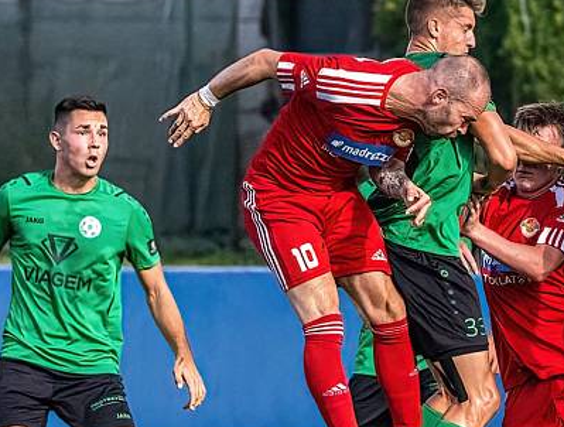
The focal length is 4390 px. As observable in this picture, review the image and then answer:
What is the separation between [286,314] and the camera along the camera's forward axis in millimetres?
33247

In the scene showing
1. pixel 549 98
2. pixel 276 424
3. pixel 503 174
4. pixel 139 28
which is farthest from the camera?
pixel 139 28

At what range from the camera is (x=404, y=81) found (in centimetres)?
1700

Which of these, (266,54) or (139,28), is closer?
(266,54)

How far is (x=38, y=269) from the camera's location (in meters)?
17.8

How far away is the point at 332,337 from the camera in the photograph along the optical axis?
59.5ft

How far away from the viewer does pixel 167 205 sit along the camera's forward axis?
47.3m

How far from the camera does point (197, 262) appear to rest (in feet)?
149

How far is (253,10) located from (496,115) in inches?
1240

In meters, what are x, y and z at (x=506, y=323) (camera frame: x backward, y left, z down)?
(-16.74, -0.86, 0.42)

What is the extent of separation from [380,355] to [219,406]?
15.4 metres

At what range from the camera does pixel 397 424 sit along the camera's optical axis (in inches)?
741

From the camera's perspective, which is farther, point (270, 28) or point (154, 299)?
point (270, 28)

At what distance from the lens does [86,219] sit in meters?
17.8

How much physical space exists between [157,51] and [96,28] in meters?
1.13

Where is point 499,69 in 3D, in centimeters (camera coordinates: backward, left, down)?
(-4252, -210, -139)

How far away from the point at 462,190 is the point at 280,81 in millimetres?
1122

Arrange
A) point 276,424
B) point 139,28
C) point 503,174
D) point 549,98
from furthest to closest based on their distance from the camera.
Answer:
point 139,28 → point 549,98 → point 276,424 → point 503,174

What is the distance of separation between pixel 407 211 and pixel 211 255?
95.6ft

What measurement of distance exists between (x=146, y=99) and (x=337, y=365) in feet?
99.0

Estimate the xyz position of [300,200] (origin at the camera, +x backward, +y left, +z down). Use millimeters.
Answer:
(-18098, -76, -55)

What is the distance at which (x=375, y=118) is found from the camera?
17168mm

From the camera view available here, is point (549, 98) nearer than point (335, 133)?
No
